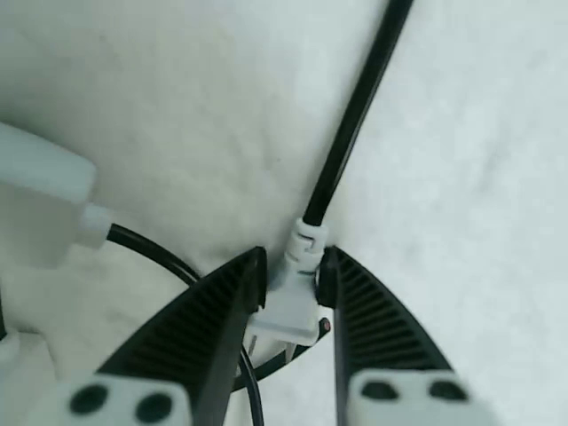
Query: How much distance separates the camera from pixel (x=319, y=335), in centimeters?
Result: Roughly 14.2 centimeters
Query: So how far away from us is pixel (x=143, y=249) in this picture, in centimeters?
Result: Roughly 11.7 centimeters
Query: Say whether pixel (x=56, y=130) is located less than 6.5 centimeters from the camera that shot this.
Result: No
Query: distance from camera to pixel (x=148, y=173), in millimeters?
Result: Roughly 109 millimeters
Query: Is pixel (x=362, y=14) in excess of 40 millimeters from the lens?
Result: Yes
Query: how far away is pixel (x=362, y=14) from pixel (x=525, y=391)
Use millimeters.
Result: Roughly 149 millimeters
